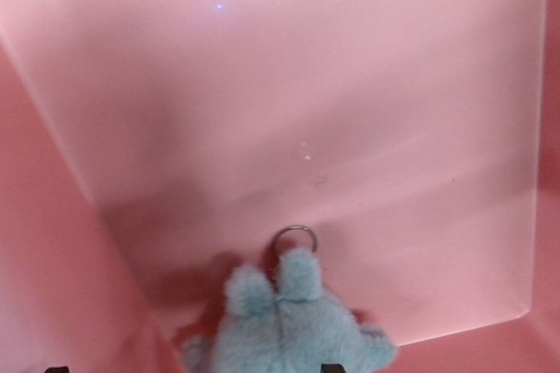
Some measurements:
For a person standing where the camera is and facing the same way, which hand, right or left, is nearer to the pink bin at (102, 129)? Left
Drag the pink bin at (102, 129) horizontally toward the nearest side edge of the frame. Which of its sides is at the back, left or right? Right
